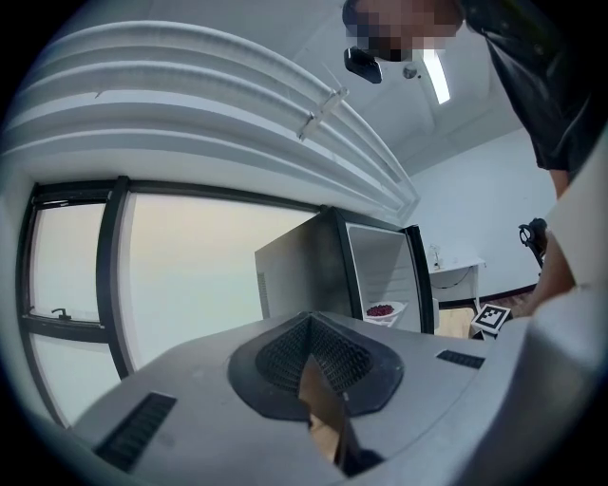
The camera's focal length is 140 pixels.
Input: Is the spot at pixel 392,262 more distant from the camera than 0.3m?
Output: Yes.
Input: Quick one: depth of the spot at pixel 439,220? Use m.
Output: The camera sees the spot at pixel 439,220 at a depth of 1.9m.
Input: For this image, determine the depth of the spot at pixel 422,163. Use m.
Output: In this image, the depth of the spot at pixel 422,163 is roughly 2.1m.
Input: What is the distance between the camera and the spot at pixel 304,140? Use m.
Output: The spot at pixel 304,140 is at a depth of 0.8m.
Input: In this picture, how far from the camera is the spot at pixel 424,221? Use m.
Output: The estimated depth of the spot at pixel 424,221 from the camera is 2.2m.
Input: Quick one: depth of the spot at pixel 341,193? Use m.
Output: From where the picture was taken, the spot at pixel 341,193 is about 1.3m away.
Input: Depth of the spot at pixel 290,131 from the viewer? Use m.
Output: From the lens, the spot at pixel 290,131 is about 0.8m away.
